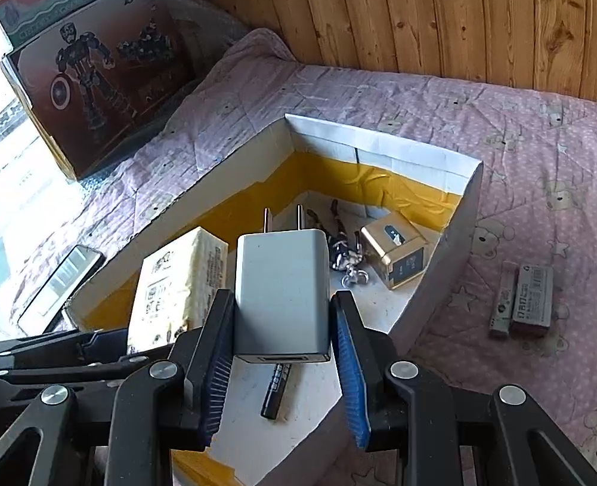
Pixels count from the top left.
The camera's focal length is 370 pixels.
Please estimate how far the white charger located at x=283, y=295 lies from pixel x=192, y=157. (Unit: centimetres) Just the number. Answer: 56.2
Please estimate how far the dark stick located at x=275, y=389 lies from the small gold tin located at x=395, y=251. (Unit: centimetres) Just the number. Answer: 16.0
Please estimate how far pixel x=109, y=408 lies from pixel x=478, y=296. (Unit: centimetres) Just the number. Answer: 33.0
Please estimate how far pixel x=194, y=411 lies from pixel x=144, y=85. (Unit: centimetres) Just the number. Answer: 90.2
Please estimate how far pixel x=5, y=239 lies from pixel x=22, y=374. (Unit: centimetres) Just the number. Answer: 76.9
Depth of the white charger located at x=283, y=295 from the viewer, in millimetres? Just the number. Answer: 115
